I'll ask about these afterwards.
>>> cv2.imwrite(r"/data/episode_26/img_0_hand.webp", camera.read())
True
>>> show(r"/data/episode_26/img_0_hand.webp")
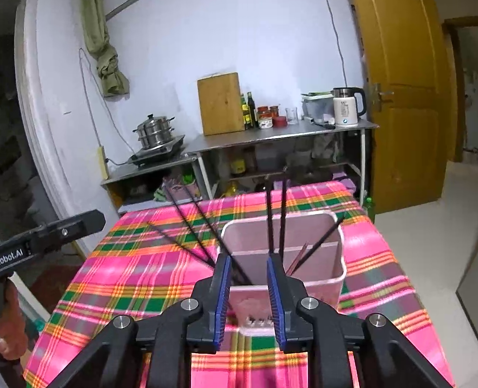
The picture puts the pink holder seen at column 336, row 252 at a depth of 25.3 centimetres.
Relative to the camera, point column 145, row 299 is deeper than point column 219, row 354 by 12.3 centimetres.
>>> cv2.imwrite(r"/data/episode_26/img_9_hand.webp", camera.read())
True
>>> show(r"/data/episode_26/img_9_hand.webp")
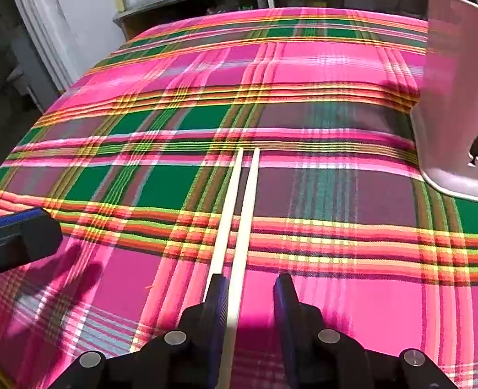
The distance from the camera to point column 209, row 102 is 24.2 centimetres.
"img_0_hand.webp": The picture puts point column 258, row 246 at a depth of 32.1 centimetres.
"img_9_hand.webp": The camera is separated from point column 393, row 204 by 13.9 centimetres.
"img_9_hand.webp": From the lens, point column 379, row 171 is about 15.5 centimetres away.
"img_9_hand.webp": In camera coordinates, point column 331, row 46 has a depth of 28.1 centimetres.
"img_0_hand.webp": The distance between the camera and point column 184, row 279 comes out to 41.0 centimetres.
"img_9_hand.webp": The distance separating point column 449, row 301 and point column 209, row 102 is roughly 23.2 centimetres.
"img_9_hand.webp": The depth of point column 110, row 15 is 106.1 centimetres.
